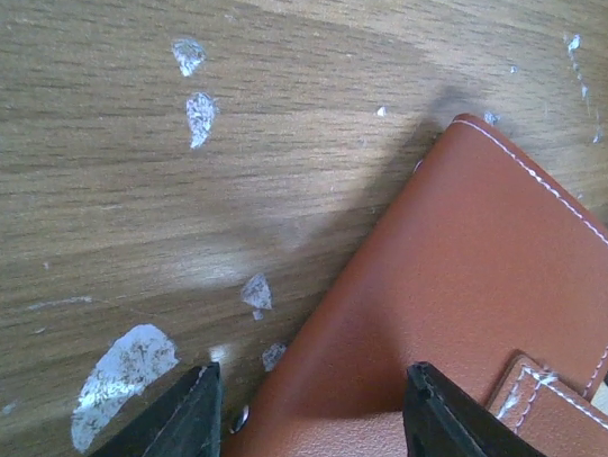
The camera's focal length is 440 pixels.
The spot at pixel x=426, y=222 to the spot at pixel x=70, y=242, how far?
(A) 10.3cm
(B) 7.2cm
B
As seen in the photo, which lies farther from the camera: the spot at pixel x=523, y=203 or the spot at pixel x=121, y=297?
(A) the spot at pixel x=523, y=203
(B) the spot at pixel x=121, y=297
A
Is the spot at pixel x=70, y=242 in front of the spot at pixel x=426, y=222, as seen from the camera?
(A) No
(B) Yes
B
Say the depth of the spot at pixel x=278, y=45.
(A) 8.6cm
(B) 3.6cm
(C) 13.2cm
(D) 5.6cm
A
distance camera the spot at pixel x=302, y=37
(A) 8.8cm
(B) 19.4cm
(C) 4.0cm
A
Judging from the image, how far is the spot at pixel x=72, y=155 from the spot at pixel x=302, y=37?
(A) 2.5cm
(B) 4.9cm
B
How far is the spot at pixel x=72, y=155 from where the picture was taken?
(A) 14.2cm
(B) 7.2cm
(C) 3.7cm
B
